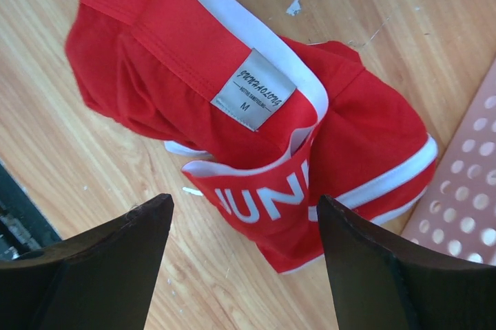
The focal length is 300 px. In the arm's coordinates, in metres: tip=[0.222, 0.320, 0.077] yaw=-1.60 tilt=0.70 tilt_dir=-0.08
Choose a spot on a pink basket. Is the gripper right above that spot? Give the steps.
Pink basket: at (479, 203)
Spot straight below the gripper: (244, 201)
Gap right in the image ≈ 0.129 m
Gap up in the image ≈ -0.004 m
Image right, in the arm's axes = (cos(yaw), sin(yaw)) = (cos(-1.60), sin(-1.60)) = (-0.029, -1.000)
Image up, in the arm's axes = (-sin(yaw), cos(yaw)) = (1.000, -0.029)
Move = gap right * image right + gap up * image up = 0.129 * (-0.029, -1.000) + (-0.004) * (1.000, -0.029) = (-0.008, -0.129) m
Goal = tip + move = (0.222, 0.320) + (-0.008, -0.129) = (0.214, 0.191) m
Length of the move = sqrt((-0.008)^2 + (-0.129)^2) = 0.129 m
Lined up (within 0.02 m)? 0.129 >= 0.02, so no
